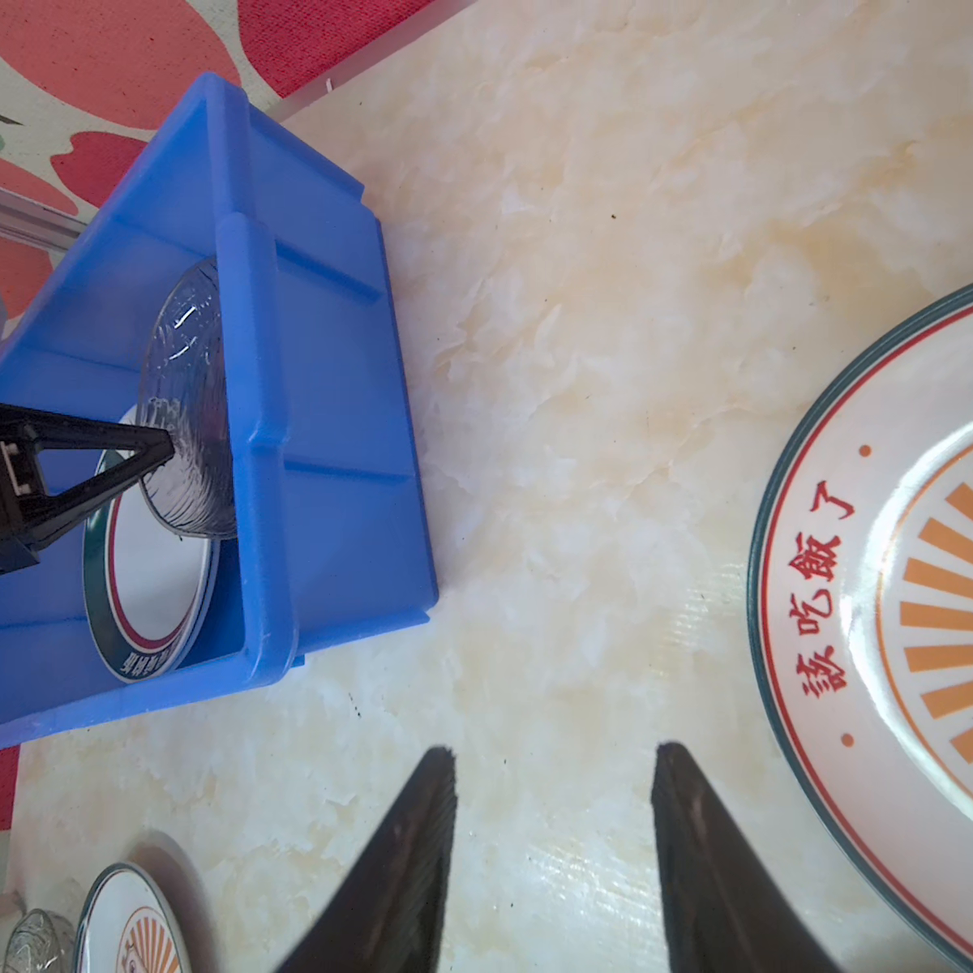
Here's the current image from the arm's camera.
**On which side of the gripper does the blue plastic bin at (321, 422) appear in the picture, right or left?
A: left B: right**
A

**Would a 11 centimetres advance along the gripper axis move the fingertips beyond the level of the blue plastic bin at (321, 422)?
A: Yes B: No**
B

